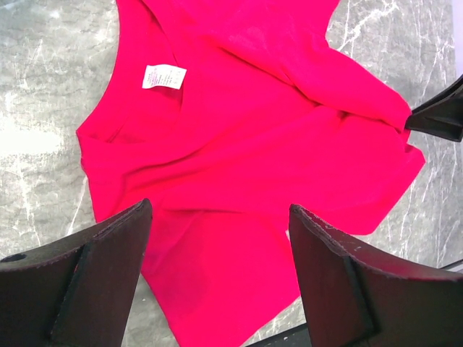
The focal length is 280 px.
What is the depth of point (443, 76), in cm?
61.5
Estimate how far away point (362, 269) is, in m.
0.068
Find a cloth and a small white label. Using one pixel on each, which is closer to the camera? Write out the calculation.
Cloth: pixel (275, 122), depth ≈ 35.1 cm
Small white label: pixel (164, 75), depth ≈ 26.6 cm
Compare the depths: 26.6 < 35.1
Closer: small white label
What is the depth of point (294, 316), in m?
0.363
